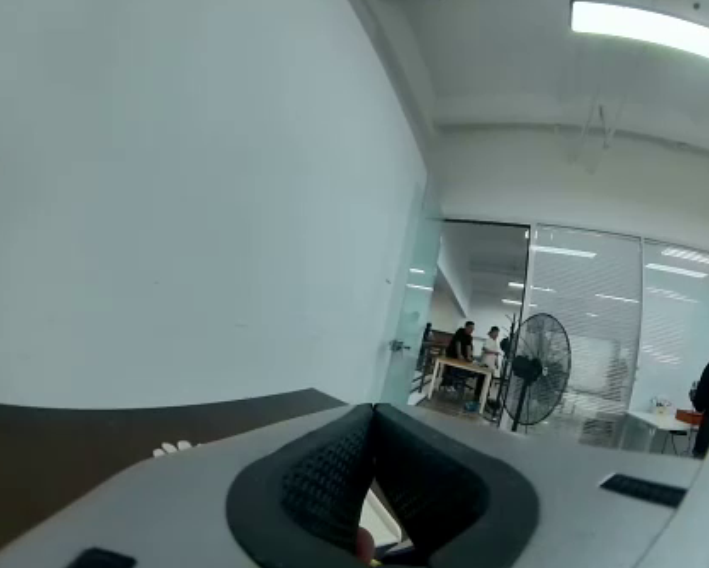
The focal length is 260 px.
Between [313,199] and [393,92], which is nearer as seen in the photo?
[313,199]

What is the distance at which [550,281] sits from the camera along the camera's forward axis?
2197mm

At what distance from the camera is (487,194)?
263.6cm

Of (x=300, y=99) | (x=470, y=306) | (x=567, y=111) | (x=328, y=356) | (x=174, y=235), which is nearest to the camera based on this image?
(x=174, y=235)

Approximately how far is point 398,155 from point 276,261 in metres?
1.250

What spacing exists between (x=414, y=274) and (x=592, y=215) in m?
2.122

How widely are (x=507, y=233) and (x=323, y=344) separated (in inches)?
97.90

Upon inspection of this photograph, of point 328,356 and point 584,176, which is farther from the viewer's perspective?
point 584,176

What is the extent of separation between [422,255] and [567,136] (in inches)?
96.42

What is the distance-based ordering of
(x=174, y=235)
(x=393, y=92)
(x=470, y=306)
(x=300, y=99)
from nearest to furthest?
1. (x=174, y=235)
2. (x=300, y=99)
3. (x=393, y=92)
4. (x=470, y=306)

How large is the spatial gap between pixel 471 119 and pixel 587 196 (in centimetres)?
158.7

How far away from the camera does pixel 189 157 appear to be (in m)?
0.578

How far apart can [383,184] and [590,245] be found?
2.331 m

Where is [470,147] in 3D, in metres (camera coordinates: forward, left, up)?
(2.815, -1.432, 1.736)

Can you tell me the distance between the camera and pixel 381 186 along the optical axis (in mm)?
1524

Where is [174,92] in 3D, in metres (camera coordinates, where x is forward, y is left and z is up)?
(0.490, 0.461, 0.478)

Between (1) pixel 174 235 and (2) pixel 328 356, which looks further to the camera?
(2) pixel 328 356

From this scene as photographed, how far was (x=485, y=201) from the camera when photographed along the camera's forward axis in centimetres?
263.1

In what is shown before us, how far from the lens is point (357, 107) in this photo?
116.9 cm

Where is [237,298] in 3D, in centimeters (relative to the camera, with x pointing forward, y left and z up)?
(79.2, 37.7, -4.6)

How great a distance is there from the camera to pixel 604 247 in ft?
6.449

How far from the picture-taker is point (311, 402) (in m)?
1.012

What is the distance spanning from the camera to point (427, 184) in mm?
2211
